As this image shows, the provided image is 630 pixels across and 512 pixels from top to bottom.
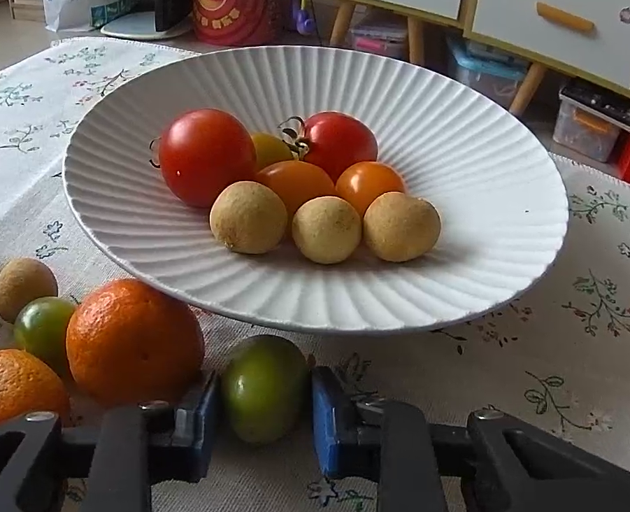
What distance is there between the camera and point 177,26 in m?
1.28

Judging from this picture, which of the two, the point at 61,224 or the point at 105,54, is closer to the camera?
the point at 61,224

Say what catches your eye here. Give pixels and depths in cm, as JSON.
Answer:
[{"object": "white ribbed plate", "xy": [490, 267], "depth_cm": 17.1}]

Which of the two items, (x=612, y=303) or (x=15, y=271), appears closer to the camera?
(x=15, y=271)

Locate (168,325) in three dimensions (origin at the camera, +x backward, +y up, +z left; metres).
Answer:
(-0.137, -0.019, 0.040)

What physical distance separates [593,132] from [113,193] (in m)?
1.08

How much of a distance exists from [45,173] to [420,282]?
19.5 centimetres

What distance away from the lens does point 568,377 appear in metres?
0.18

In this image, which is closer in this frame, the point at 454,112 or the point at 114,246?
the point at 114,246

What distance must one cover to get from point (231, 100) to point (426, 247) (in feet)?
0.45

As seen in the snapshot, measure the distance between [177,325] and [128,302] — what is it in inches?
0.60

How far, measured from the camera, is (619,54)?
839mm

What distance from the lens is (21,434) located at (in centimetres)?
7.5

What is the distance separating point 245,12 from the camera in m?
1.20

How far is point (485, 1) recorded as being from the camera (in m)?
0.91

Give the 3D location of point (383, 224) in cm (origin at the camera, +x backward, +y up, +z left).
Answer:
(-17.8, 1.1, -2.4)

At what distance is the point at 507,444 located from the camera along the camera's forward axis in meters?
0.08

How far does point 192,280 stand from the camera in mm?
150
